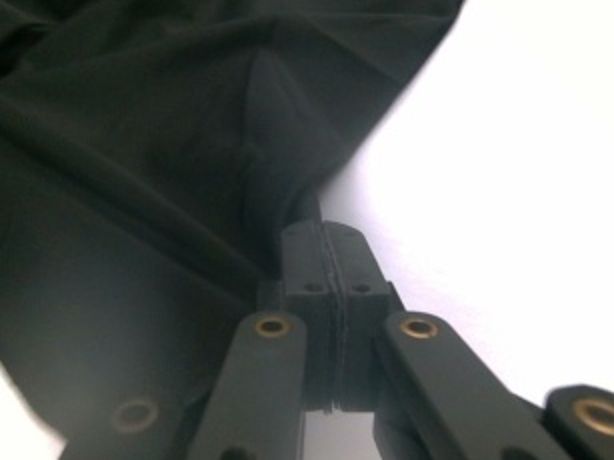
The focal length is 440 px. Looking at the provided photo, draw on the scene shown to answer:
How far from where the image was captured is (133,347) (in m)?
0.120

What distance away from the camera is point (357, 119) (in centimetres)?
18.8

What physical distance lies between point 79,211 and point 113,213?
0.012 metres

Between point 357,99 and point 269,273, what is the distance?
96mm

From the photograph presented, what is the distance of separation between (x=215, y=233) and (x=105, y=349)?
0.162 ft

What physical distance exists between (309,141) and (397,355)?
11.9 cm

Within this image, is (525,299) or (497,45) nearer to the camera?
(525,299)

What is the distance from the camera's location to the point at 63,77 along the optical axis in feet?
0.554

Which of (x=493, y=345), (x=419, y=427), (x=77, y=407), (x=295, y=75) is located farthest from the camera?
(x=295, y=75)

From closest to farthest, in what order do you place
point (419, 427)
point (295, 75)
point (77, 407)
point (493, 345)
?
point (419, 427) → point (77, 407) → point (493, 345) → point (295, 75)

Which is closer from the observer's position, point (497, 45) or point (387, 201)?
point (387, 201)

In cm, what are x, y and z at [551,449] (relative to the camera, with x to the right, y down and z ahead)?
(2.6, 2.4, 4.8)

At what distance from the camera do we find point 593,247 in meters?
0.164

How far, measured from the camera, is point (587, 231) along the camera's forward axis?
6.58 inches

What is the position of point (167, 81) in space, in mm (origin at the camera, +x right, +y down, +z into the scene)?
(-59, -62, 177)

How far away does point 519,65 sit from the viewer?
0.700 feet

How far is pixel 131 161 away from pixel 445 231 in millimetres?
121

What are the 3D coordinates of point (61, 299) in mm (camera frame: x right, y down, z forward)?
(-76, 21, 129)

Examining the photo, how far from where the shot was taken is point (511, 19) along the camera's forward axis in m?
0.232

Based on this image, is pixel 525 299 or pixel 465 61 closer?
pixel 525 299

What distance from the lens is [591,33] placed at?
0.226m

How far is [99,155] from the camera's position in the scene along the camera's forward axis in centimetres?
15.5

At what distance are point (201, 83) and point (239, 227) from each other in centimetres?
7.2
